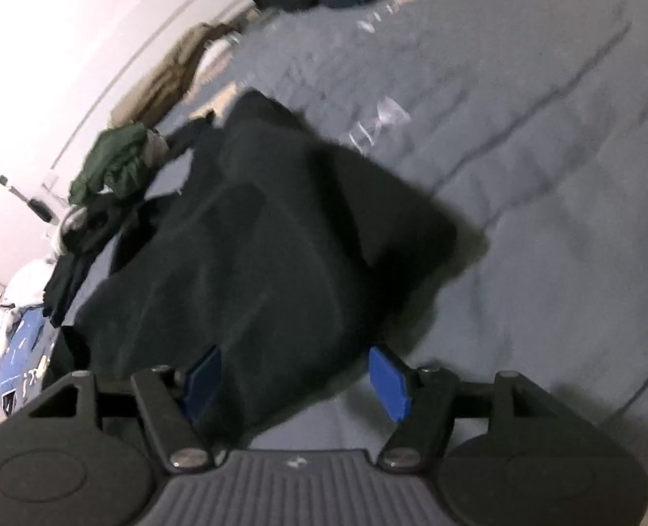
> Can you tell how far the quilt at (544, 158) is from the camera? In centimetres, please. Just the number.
17.0
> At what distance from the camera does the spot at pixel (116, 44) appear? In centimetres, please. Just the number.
126.5
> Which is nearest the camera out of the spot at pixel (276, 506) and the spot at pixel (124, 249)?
spot at pixel (276, 506)
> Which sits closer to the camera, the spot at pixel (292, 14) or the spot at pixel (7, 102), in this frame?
spot at pixel (292, 14)
